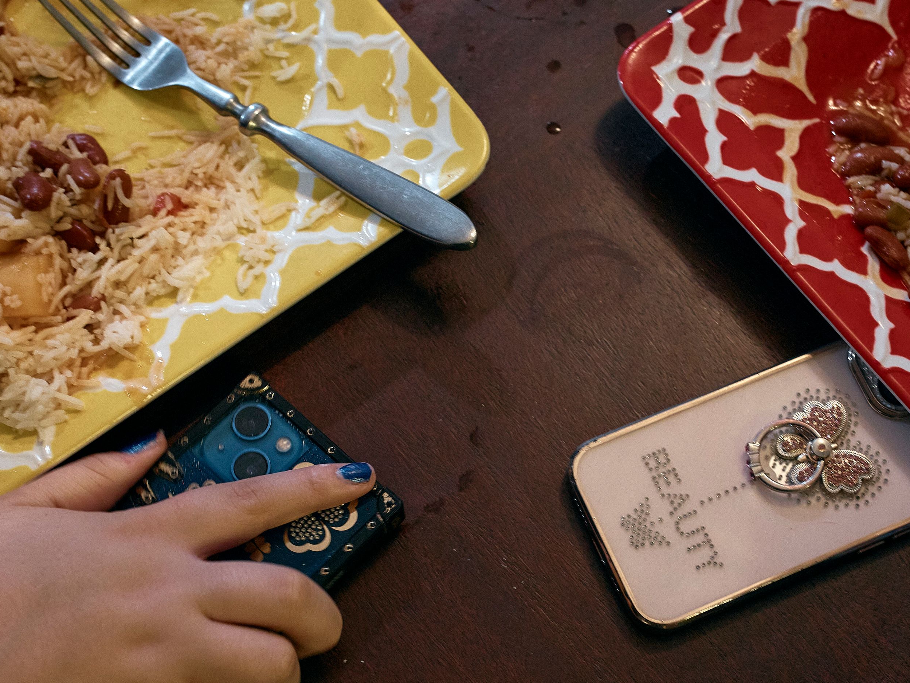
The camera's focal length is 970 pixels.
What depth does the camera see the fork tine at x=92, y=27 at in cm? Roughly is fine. 38
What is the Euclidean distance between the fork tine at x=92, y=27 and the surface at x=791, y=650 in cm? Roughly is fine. 35
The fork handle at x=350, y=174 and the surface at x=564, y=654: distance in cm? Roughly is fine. 19
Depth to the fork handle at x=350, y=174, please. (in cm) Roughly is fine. 35
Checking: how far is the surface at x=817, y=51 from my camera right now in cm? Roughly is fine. 39
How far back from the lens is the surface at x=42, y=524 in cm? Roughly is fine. 30
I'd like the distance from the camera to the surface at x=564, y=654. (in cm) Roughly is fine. 34
